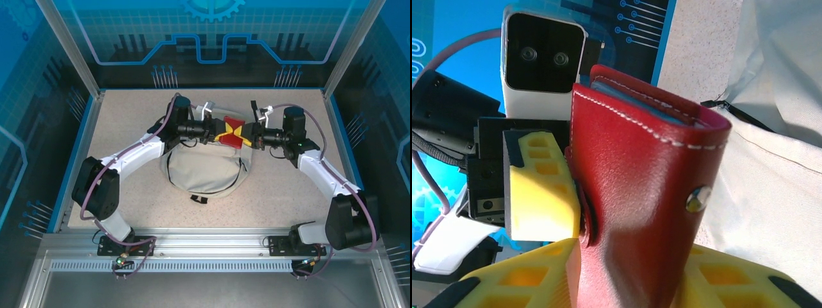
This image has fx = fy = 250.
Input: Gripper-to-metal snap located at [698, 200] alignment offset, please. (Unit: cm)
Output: Right: 1.6 centimeters; up: 4.0 centimeters
